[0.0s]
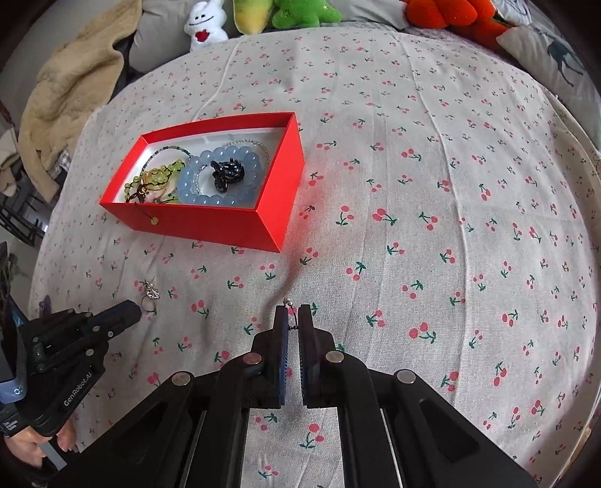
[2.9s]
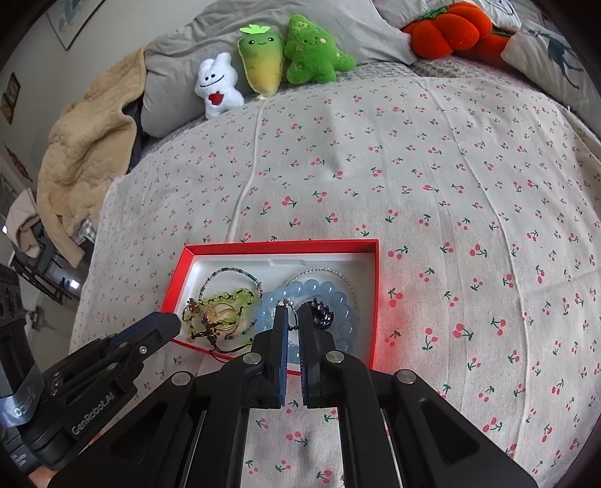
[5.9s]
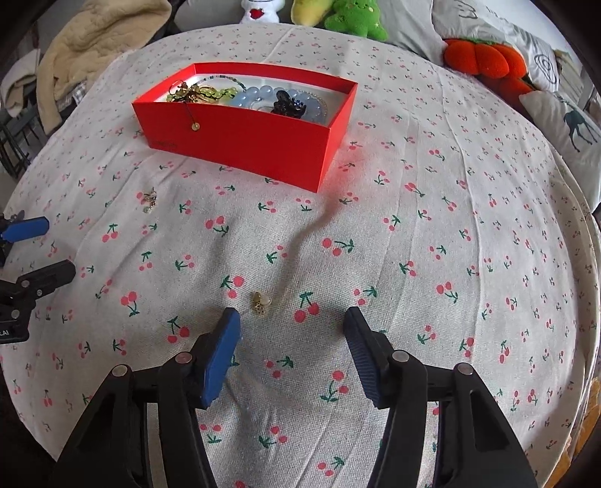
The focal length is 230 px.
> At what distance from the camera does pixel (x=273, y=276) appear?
Close to 12.9 cm.
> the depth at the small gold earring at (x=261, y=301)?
The camera is 12.1 cm from the small gold earring at (x=261, y=301).
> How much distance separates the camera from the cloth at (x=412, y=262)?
Roughly 13.2 cm from the viewpoint.
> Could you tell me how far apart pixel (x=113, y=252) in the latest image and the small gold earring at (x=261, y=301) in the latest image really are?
Best guess: 11.7 cm.
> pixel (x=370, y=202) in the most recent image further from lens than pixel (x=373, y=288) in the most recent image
yes
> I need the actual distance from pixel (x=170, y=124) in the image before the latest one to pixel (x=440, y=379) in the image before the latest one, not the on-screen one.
That's roughly 91.3 cm.
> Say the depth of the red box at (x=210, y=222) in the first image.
Looks like 14.4 cm.
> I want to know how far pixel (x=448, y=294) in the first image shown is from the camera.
Its depth is about 12.7 cm.
